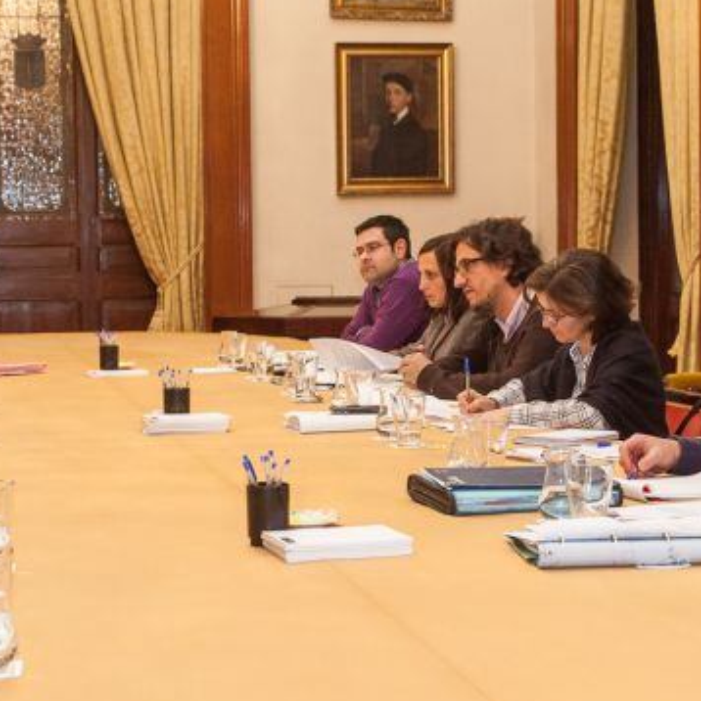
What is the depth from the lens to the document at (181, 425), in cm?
498.0
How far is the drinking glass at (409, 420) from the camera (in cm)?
460.2
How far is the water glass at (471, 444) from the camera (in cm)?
401.6
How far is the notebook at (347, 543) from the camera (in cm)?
300.2
